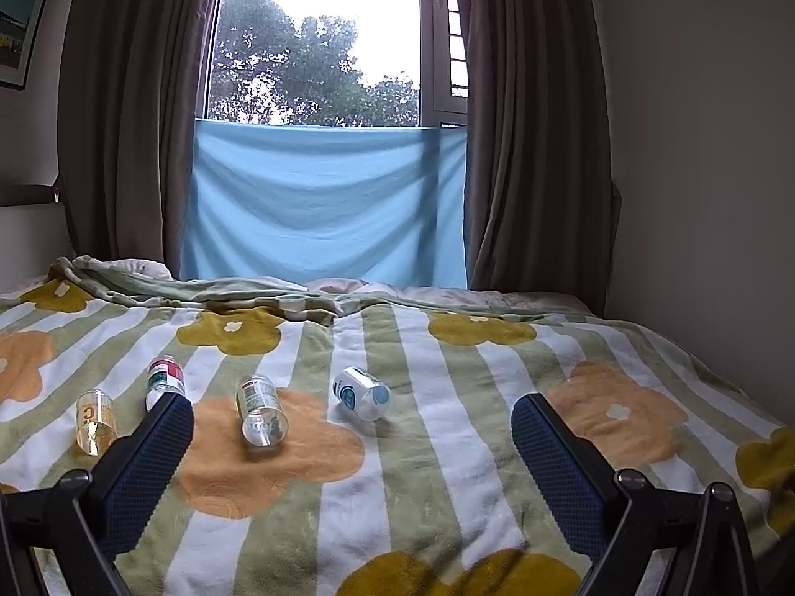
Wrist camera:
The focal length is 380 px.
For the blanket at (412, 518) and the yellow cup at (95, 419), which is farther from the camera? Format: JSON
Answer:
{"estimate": "yellow cup"}
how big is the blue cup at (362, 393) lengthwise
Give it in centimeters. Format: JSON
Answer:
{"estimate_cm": 8.9}
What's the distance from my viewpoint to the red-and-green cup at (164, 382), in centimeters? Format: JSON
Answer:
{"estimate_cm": 47.7}
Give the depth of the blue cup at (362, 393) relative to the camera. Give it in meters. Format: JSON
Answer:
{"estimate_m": 0.509}
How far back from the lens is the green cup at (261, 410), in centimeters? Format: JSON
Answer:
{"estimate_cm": 44.8}
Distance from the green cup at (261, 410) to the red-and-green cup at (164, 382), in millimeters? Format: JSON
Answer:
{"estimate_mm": 152}
